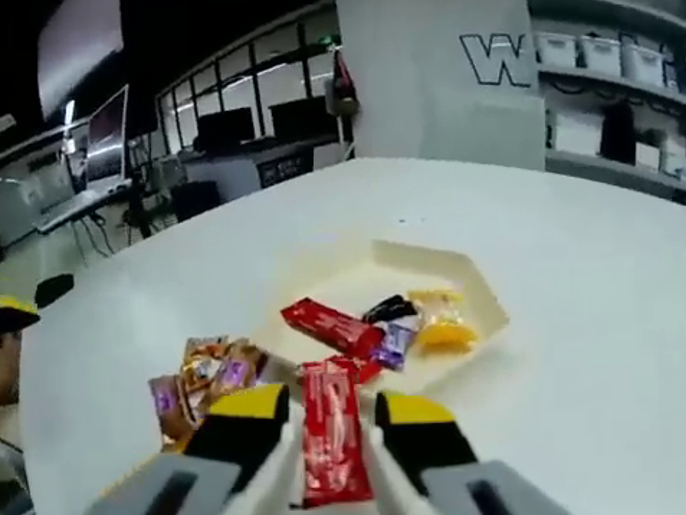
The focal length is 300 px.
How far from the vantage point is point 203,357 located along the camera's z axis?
0.236 m

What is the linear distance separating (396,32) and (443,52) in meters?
0.429

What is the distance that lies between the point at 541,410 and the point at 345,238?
35.7 cm

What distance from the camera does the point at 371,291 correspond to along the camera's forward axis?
12.50 inches

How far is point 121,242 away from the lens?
3.024 meters

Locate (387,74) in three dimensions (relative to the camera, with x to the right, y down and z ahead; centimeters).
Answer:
(39.3, -153.8, 217.8)

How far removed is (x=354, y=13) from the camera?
6.558ft

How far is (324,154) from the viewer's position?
2.521m

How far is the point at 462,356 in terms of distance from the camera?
0.213m

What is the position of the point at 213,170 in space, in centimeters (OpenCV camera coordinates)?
(-111.8, -75.3, 236.0)

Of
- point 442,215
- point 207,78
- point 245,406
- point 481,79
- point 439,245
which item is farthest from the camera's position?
point 207,78

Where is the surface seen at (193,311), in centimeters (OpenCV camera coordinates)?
(-17.3, 6.4, 31.5)

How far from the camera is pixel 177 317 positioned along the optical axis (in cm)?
30.6

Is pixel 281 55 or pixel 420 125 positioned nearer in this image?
pixel 420 125

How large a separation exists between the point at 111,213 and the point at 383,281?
4928 millimetres

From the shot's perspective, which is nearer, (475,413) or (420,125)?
(475,413)

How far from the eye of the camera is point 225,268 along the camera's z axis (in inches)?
16.03

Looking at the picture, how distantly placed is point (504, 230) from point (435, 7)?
2.491m

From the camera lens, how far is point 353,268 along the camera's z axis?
343 millimetres

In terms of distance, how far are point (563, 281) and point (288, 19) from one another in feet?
13.387

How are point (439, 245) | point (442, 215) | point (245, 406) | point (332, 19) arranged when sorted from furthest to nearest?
point (332, 19), point (442, 215), point (439, 245), point (245, 406)

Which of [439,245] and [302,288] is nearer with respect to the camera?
[302,288]

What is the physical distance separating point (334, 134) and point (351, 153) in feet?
0.791
